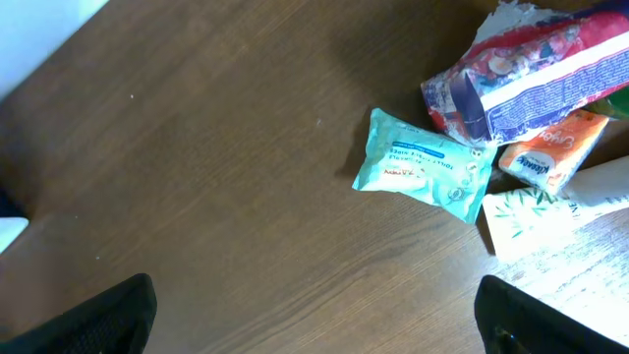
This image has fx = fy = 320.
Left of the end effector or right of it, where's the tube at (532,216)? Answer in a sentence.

The answer is right.

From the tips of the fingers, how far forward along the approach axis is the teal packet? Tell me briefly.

Close to 21.0 centimeters.

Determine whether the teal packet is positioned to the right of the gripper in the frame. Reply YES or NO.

YES.

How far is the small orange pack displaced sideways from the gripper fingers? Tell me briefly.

Close to 20.3 centimeters to the right.

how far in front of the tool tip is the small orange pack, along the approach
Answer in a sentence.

The small orange pack is 19.0 centimeters ahead.

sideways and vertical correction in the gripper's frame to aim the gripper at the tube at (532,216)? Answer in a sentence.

The gripper should go 20.4 centimeters to the right and 8.6 centimeters down.

